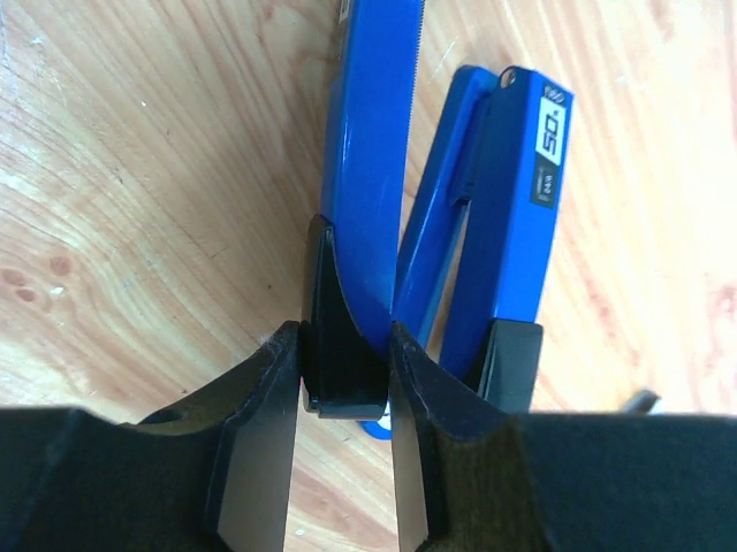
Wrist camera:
Report the depth value at the point at column 555, row 271. Use centimeters.

22.8 centimeters

From the camera, how far is the point at column 44, row 60? Use centimeters.

10.8 centimeters

The point at column 570, row 261 from the point at column 522, row 259, distance? Use centimeters.

10.4 centimeters

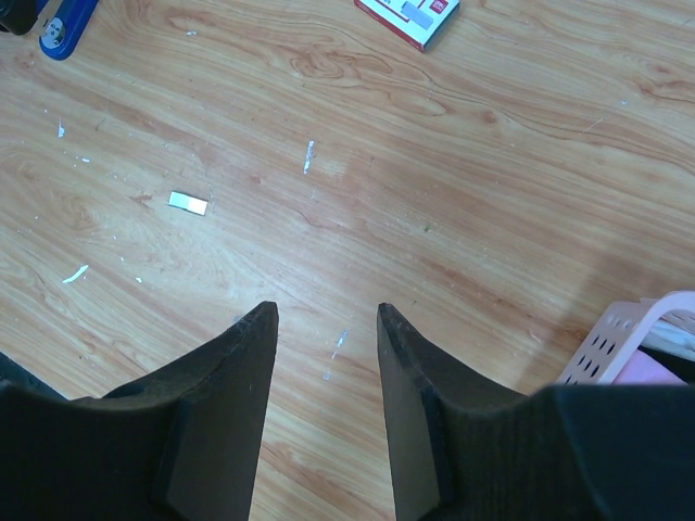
Report the depth value at the point at column 250, row 136. Use centimeters.

34.5 centimeters

From the camera, how far is the point at column 441, row 274? Use centimeters.

30.5 centimeters

The point at column 459, row 411 from the point at column 402, row 141, distance? Use centimeters.

28.5 centimeters

